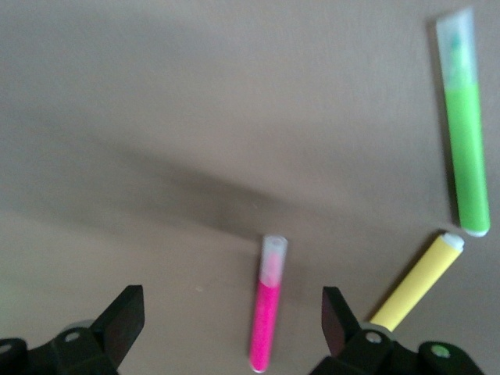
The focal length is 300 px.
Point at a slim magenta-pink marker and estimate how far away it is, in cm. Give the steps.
Pixel: (267, 313)
Edge pixels: (254, 302), (277, 305)
Apparent span = sqrt((277 - 254)^2 + (305 - 302)^2) = 23 px
Actual span: about 1.7 cm
Distance from the camera = focal length * actual span / apparent span = 300 * 1.7 / 23 = 22.2 cm
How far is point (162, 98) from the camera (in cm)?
18.0
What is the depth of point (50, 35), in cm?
17.0
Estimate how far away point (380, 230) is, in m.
0.20
